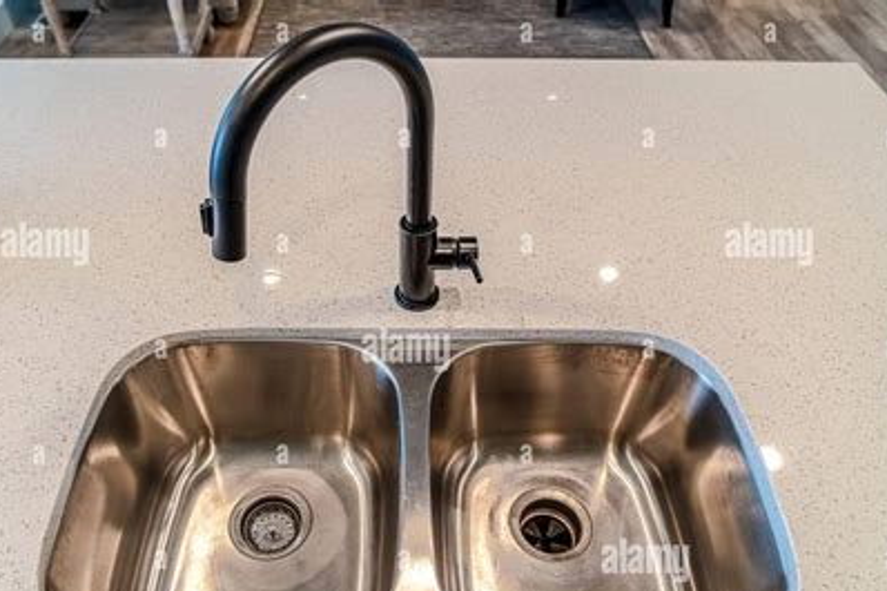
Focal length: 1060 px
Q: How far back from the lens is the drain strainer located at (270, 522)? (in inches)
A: Approx. 52.5 in.
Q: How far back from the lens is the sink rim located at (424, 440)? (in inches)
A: Approx. 47.3 in.
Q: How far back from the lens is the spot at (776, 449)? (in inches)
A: Approx. 45.0 in.
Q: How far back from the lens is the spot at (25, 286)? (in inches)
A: Approx. 51.7 in.
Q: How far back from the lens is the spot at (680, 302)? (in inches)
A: Approx. 51.3 in.
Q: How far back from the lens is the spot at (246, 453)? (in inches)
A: Approx. 54.5 in.
